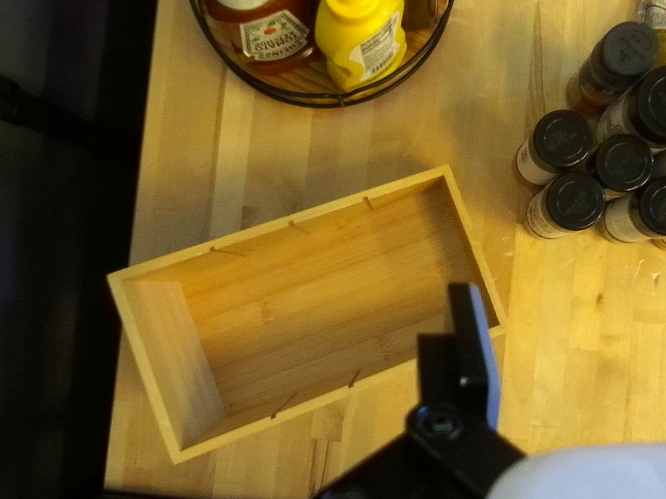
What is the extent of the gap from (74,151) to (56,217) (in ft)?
0.28

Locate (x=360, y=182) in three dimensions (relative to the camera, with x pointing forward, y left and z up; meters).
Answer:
(0.585, -0.027, 0.062)

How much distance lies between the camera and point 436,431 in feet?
0.33

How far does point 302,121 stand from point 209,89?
9.4 centimetres

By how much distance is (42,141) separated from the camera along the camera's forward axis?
720mm

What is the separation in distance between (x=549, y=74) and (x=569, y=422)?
32.0 centimetres

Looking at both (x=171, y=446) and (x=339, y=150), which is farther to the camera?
(x=339, y=150)

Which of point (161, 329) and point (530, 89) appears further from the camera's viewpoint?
point (530, 89)

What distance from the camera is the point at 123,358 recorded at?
605 mm

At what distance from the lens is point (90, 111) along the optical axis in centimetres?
81.5

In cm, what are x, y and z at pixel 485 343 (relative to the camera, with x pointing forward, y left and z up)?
(11.9, -3.0, -1.8)

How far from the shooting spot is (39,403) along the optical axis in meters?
0.73

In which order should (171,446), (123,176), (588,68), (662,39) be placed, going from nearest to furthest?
(171,446)
(588,68)
(662,39)
(123,176)

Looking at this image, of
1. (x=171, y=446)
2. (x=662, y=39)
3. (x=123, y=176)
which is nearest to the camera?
(x=171, y=446)

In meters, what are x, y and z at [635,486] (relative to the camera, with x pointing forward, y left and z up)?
(0.071, -0.036, -0.028)

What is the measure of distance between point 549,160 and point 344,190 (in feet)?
0.65

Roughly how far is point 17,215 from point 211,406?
31.1cm

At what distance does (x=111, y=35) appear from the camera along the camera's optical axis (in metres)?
0.84

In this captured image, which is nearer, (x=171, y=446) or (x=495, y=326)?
(x=171, y=446)

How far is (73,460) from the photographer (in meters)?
0.79

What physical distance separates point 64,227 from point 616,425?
2.072ft

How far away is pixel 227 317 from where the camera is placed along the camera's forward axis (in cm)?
58.1

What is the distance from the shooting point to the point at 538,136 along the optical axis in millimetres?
461
